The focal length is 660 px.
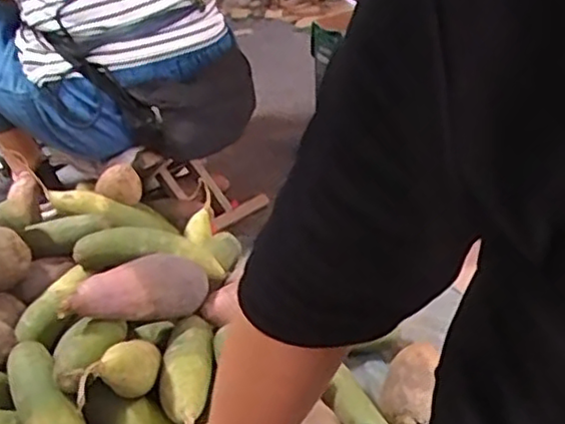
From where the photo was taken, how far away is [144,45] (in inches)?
41.63

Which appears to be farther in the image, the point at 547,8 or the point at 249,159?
the point at 249,159

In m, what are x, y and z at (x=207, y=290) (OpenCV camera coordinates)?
(-0.098, 0.103, 0.868)

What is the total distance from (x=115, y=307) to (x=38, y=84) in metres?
0.455

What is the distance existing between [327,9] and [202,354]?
86.92 inches

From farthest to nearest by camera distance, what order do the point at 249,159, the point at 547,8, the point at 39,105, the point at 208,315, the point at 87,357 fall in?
the point at 249,159
the point at 39,105
the point at 208,315
the point at 87,357
the point at 547,8

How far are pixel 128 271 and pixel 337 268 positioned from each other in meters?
0.529

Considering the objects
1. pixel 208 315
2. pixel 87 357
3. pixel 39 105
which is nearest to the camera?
pixel 87 357

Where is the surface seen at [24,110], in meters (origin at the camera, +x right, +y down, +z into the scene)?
(-0.438, -0.171, 1.128)

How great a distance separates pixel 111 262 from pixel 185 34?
1.402 feet

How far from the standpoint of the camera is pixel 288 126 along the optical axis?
1.727 m

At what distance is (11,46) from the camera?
3.505 feet

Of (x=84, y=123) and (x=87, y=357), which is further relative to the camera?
(x=84, y=123)

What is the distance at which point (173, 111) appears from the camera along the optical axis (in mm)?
1033

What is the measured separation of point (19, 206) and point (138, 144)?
23.3 centimetres

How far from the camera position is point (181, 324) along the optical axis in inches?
33.13

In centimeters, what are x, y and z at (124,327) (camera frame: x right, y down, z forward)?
(-19.8, 14.4, 82.4)

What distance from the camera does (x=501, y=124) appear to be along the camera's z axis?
0.187 m

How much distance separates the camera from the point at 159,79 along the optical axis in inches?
42.30

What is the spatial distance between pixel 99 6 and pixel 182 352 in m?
0.543

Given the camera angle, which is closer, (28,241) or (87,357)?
(87,357)

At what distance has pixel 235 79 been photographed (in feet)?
3.686

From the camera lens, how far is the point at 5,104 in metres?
1.132
